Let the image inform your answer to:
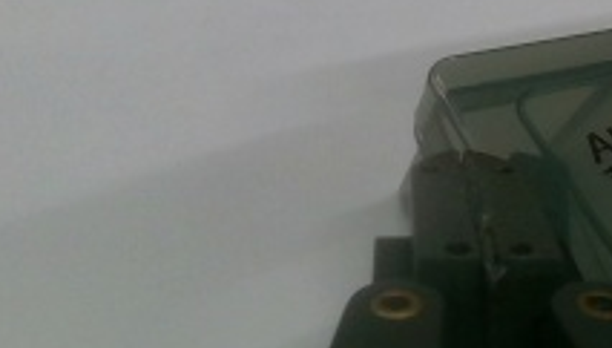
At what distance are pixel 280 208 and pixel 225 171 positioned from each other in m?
0.02

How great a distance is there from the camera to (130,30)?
0.17 meters

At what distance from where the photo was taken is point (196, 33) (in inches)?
6.81

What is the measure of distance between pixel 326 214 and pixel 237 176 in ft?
0.08

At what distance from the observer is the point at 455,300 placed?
7.8cm

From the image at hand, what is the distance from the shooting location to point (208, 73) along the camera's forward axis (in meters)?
0.17

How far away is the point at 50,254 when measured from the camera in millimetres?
143

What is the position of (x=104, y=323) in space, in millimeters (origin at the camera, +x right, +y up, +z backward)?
(-41, -31, -137)

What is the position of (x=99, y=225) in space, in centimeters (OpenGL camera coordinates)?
(-4.5, -1.1, -14.7)

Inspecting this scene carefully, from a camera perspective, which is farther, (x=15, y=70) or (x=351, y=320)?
(x=15, y=70)

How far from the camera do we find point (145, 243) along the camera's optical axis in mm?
146

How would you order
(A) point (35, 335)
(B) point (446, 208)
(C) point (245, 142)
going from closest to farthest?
1. (B) point (446, 208)
2. (A) point (35, 335)
3. (C) point (245, 142)

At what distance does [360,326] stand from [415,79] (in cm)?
11.6

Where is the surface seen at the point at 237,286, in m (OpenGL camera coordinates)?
(-0.015, -0.025, -0.143)

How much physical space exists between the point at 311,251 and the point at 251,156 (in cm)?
2.8

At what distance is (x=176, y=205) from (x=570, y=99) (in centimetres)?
9.1

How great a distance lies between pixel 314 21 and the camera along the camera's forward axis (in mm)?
179

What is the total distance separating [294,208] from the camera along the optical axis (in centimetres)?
15.3

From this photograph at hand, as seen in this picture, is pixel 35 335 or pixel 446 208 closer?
pixel 446 208

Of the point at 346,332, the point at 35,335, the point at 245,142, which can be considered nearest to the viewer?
the point at 346,332

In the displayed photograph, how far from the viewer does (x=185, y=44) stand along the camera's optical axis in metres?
0.17

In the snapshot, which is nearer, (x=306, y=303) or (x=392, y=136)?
(x=306, y=303)

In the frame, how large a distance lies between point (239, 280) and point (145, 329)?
0.02m
